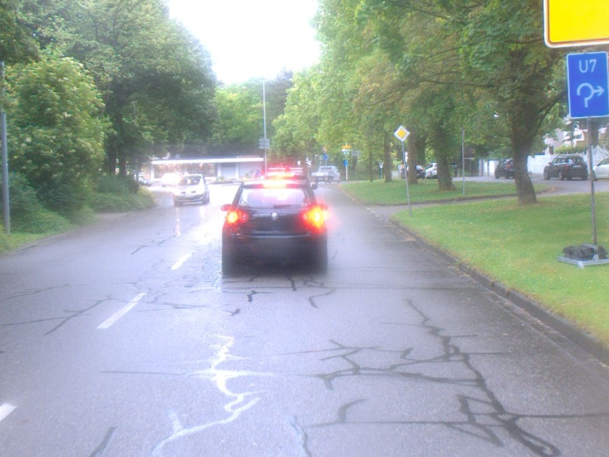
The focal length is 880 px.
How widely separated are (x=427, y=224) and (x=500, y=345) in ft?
52.2

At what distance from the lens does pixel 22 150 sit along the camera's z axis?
27980 mm

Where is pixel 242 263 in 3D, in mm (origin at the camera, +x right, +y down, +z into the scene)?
(-993, 542, 14126)

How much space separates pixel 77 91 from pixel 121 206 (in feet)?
43.6

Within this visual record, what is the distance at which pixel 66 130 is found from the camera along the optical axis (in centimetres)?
2866

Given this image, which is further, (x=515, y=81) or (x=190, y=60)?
(x=190, y=60)

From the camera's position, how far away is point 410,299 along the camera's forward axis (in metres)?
11.3

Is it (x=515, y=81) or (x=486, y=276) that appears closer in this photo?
(x=486, y=276)

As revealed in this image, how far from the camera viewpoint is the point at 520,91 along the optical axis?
29.1 meters

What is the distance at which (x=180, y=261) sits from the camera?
16.2 m

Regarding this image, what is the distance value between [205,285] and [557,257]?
549 cm

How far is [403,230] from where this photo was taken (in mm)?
24838

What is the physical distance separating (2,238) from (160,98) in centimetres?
3056

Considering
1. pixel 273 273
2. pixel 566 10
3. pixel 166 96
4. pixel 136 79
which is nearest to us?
pixel 566 10

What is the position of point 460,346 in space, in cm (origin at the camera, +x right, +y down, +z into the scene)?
(146, 105, 829)

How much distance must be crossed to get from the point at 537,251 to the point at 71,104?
62.1 ft

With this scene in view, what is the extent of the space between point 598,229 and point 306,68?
45960 millimetres

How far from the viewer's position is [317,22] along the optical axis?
5479cm

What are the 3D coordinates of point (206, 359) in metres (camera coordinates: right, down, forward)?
(-0.83, 1.06, 7.55)

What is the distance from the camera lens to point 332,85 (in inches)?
2156

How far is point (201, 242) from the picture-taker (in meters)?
21.1

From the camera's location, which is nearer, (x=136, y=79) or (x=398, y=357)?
(x=398, y=357)

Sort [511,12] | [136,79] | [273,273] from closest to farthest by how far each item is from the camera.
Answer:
[273,273] → [511,12] → [136,79]
